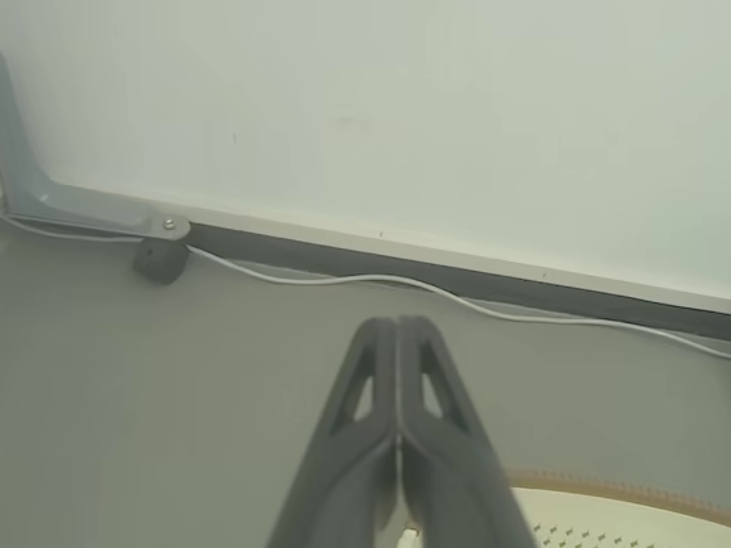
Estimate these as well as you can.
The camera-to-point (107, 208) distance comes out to seventy-eight centimetres.
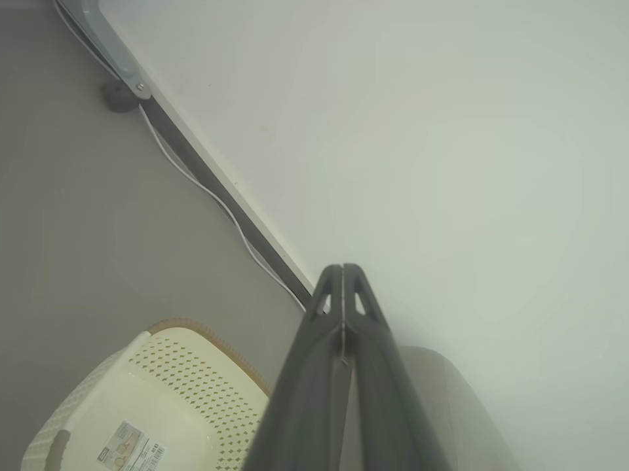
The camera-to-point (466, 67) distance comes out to fifty-two centimetres.
